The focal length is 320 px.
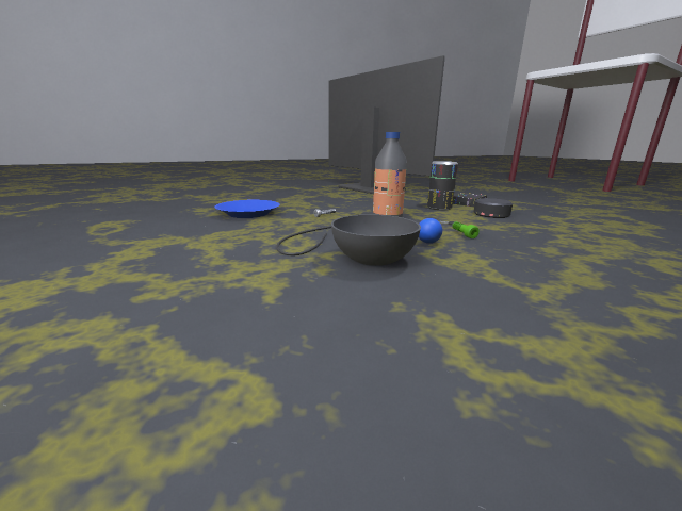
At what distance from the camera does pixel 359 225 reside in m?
0.523

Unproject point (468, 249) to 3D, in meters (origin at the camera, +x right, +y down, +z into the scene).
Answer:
(0.214, -0.010, 0.532)

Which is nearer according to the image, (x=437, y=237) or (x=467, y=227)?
(x=437, y=237)

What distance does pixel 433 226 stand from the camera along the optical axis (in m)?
0.537

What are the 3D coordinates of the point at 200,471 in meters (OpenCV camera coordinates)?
(-0.075, 0.116, 0.171)

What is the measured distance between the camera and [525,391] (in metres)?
0.229

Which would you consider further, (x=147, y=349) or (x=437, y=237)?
(x=437, y=237)

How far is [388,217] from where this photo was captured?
0.518 meters

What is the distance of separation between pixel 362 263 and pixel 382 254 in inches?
1.63

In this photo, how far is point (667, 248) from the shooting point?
55.2cm

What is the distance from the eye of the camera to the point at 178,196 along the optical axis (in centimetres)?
99.4

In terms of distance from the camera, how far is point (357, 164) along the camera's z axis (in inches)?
48.44

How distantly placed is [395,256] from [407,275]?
30 millimetres

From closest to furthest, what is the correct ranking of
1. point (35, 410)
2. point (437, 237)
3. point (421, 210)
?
point (35, 410)
point (437, 237)
point (421, 210)

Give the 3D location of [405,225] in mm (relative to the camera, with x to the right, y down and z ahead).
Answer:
(102, -48, 500)

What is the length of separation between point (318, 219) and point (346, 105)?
696mm

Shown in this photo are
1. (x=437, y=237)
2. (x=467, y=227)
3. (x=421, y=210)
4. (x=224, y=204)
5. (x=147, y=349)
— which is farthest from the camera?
(x=421, y=210)

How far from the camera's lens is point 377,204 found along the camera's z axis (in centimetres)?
71.2

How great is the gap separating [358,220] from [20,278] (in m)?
0.459

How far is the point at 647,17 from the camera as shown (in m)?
1.319

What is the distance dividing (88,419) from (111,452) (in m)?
0.037

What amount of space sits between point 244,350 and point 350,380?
0.311ft

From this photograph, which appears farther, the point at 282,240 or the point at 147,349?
the point at 282,240
